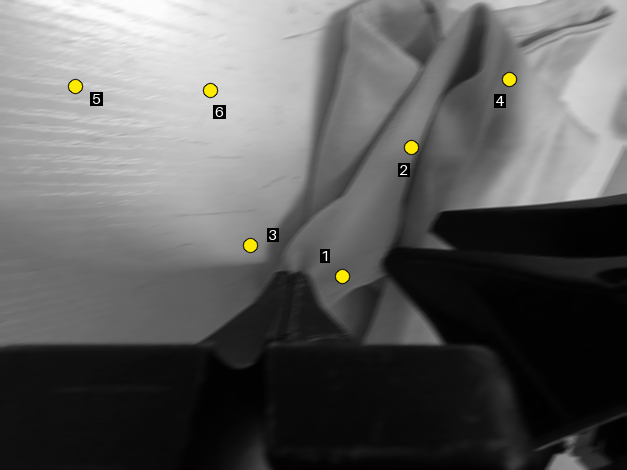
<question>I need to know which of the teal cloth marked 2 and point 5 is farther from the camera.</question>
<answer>teal cloth marked 2</answer>
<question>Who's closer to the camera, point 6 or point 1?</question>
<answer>point 6</answer>
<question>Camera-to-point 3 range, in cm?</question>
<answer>14.1</answer>
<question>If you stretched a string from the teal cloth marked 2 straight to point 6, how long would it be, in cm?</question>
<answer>7.6</answer>
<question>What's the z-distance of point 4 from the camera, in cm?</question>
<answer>15.4</answer>
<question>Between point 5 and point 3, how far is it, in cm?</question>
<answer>7.4</answer>
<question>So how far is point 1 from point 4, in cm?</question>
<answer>10.4</answer>
